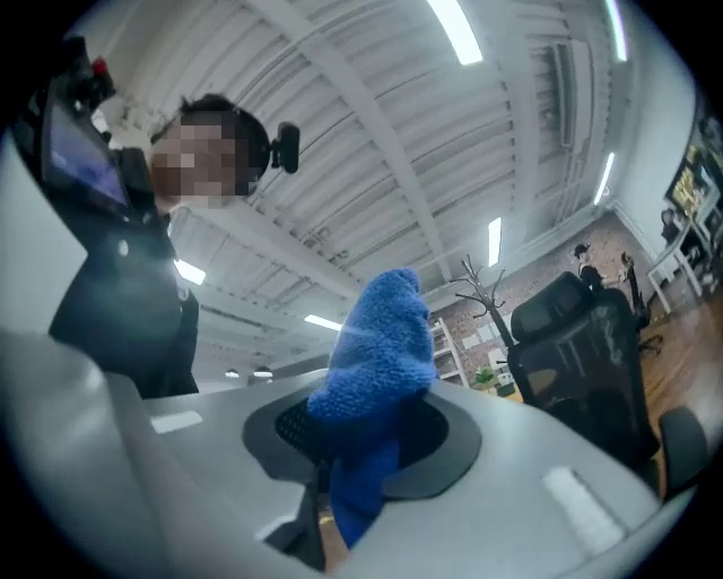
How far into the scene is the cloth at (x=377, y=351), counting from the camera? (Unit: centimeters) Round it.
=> 8 cm
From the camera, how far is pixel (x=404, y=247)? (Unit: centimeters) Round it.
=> 252 cm
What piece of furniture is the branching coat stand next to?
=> A black office chair
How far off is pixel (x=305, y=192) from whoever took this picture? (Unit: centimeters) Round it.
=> 161 cm
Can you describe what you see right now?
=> A fisheye view of an office shows a bunched-up cloth held in the gripper over a light surface, with a person on the left, an office chair on the right and strip lights on the ceiling.
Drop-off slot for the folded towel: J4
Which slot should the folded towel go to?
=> Slot J4
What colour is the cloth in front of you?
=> The cloth is blue.
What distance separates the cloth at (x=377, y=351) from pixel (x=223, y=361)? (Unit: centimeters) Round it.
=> 605 cm
